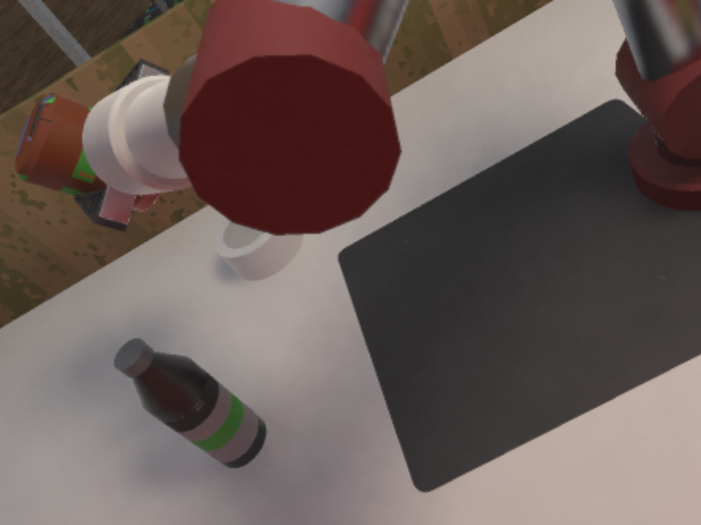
further back: the bottle @ <193, 404> or the spot at pixel <299, 128> ... The bottle @ <193, 404>.
the bottle @ <193, 404> distance from the spot at pixel <679, 158> ... 480 millimeters.
farther from camera (the spot at pixel <19, 487> vs the spot at pixel <204, 43>) ... The spot at pixel <19, 487>.
viewer distance to the spot at pixel <494, 120> ... 766 millimeters.
distance camera to the spot at pixel <223, 294> ... 796 millimeters.
closest to lens, the spot at pixel <679, 158> or the spot at pixel <219, 101> ... The spot at pixel <219, 101>.
